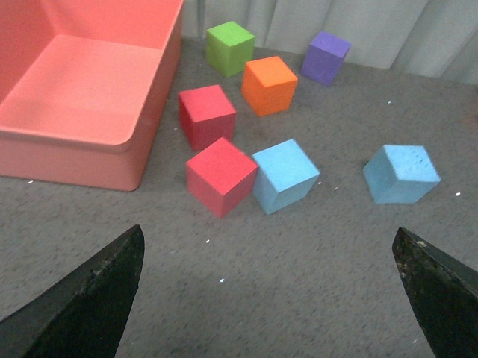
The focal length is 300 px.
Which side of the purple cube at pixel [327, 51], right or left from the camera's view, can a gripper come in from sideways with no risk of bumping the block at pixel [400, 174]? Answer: Left
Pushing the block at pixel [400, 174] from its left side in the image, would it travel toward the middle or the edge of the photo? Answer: The edge
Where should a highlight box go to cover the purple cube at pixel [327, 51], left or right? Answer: Right
